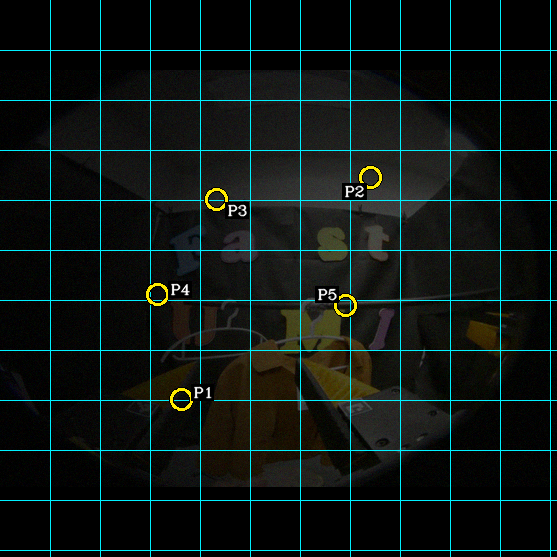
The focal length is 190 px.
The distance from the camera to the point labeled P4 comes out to 3.0 feet.
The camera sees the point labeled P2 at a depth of 5.5 feet.
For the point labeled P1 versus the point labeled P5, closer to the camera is the point labeled P1.
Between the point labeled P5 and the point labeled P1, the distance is 1.1 feet.
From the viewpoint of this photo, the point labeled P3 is 6.0 feet away.
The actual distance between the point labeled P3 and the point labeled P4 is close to 4.7 feet.
